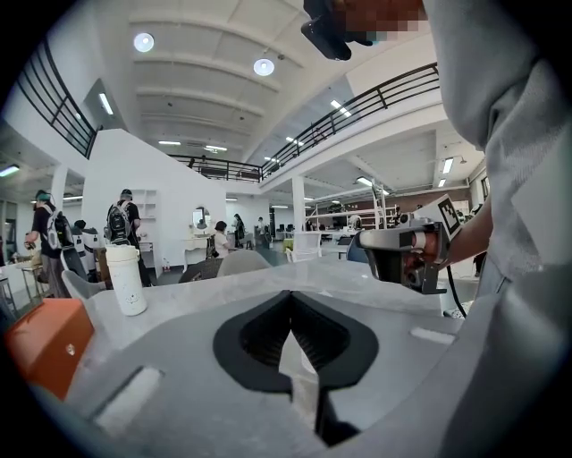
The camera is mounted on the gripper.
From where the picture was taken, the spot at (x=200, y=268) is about 1.03 m away.
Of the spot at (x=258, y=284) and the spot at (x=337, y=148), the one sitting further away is the spot at (x=337, y=148).
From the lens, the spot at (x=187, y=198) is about 2.82 m away.
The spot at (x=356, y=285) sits 0.43 m from the camera.
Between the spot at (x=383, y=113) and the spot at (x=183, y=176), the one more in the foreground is the spot at (x=383, y=113).
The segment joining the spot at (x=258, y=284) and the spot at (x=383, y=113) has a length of 3.07 m.
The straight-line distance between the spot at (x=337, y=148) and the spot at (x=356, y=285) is 3.03 m.
